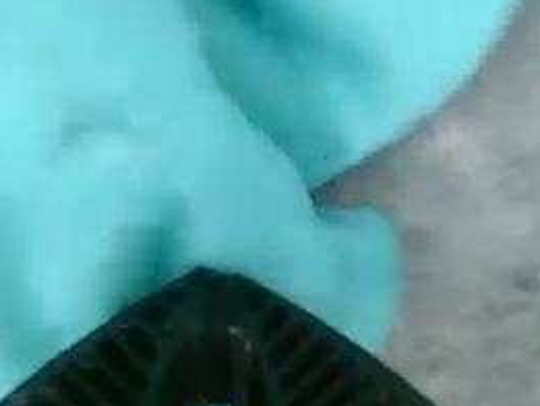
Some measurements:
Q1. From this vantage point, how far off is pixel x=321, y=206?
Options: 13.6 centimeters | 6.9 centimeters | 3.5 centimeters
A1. 13.6 centimeters

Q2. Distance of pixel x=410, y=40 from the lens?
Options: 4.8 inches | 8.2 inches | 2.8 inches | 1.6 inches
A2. 4.8 inches

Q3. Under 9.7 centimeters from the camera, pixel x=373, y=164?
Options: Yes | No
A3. No

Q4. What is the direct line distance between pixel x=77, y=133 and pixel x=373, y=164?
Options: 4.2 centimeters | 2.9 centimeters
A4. 4.2 centimeters

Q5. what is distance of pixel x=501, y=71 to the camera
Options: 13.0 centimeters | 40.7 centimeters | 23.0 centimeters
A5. 13.0 centimeters

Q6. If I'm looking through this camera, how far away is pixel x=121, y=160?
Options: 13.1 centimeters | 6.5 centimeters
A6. 13.1 centimeters

